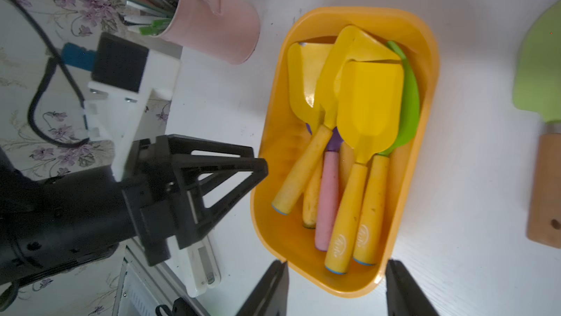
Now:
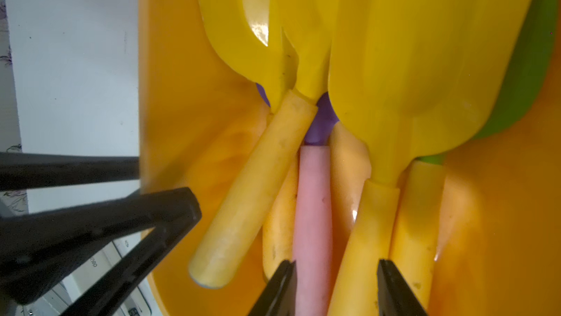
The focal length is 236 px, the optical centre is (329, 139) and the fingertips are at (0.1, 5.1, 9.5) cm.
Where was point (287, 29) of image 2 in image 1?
[321, 101]
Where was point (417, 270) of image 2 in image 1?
[373, 203]
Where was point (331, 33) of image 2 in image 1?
[338, 102]
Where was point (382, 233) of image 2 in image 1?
[359, 187]
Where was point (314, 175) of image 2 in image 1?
[330, 165]
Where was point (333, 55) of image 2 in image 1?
[338, 111]
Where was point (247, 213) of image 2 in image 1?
[301, 176]
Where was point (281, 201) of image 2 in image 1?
[314, 178]
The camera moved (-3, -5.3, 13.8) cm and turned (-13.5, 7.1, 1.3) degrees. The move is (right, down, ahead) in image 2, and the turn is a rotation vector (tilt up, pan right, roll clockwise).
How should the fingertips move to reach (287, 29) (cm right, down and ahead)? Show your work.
Same point in image 1: (321, 101)
Lens distortion: small, but non-square pixels can throw off triangulation
Depth by eye: about 10.2 cm
Right of the camera: about -1.8 cm
Down from the camera: about -4.5 cm
Offset = (right, down, depth) - fingertips = (-1.8, -4.5, 10.2) - (0.1, 5.1, 9.5) = (-1.9, -9.6, 0.7) cm
Between the fingers? no
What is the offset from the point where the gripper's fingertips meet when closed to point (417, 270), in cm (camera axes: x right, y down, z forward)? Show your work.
Same point in image 1: (373, 203)
Lens distortion: small
Without the rotation = (373, 203) rotated by (13.5, -7.1, -1.3) degrees = (343, 145)
Shift in y = 145 - 270 = -125 px
Pixels from centre = 145 - 139 = 6 px
Depth = (focal length * move down - pixels from centre * move ahead) / shift = (236 * (-5.3) - 6 * 13.8) / (-125) = (-1250.8 - 82.8) / (-125) = -1333.6 / (-125) = 10.7 cm
Right of the camera: about 4.0 cm
Down from the camera: about 5.6 cm
Offset = (right, down, depth) - fingertips = (4.0, 5.6, 10.7) - (0.1, 5.1, 9.5) = (3.9, 0.5, 1.2) cm
Between the fingers? maybe
